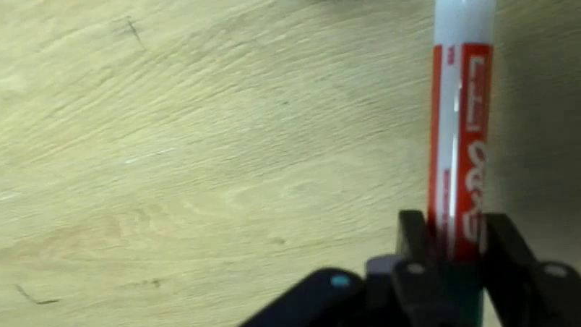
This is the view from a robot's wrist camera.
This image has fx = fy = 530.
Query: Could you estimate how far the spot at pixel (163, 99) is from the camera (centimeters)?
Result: about 35 cm
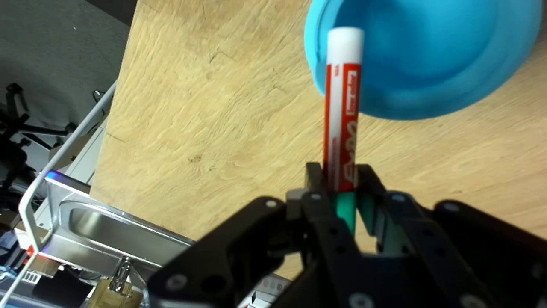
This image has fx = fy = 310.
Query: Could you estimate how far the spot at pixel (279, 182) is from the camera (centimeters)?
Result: about 43 cm
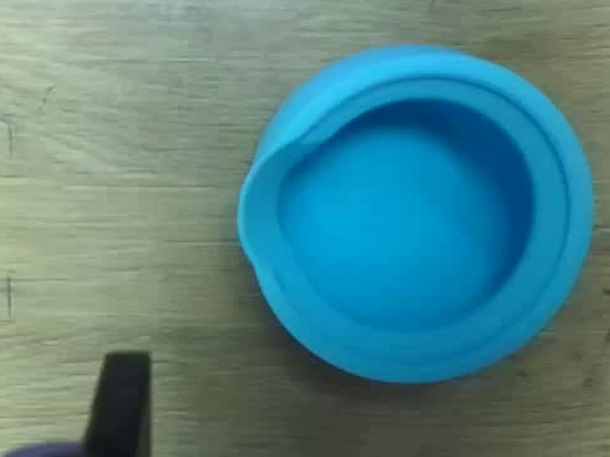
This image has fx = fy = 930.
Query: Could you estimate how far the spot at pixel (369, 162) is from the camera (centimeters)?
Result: about 31 cm
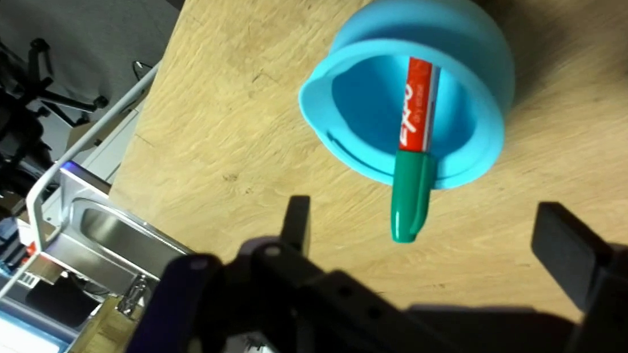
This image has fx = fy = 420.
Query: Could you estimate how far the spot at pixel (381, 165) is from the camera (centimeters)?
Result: about 23 cm
